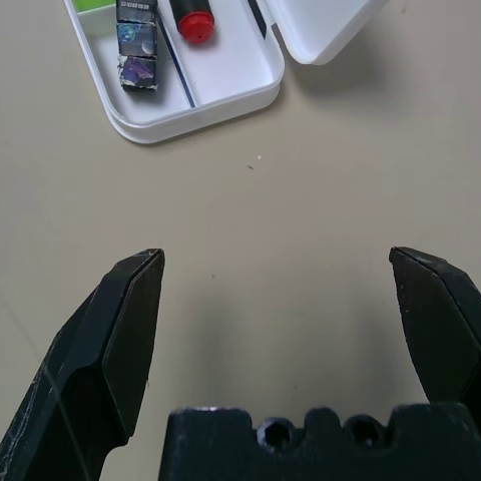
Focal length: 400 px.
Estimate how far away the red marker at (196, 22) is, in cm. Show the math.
Actual span ≈ 1.7 cm
Edge pixels: (176, 22), (213, 22)
Span in the image = 213 − 176 = 37 px
Depth = focal length × actual span / span in the image = 400 × 1.7 / 37 = 18.4 cm
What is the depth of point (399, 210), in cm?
20.4
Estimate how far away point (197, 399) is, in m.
0.18
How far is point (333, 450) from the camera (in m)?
0.06
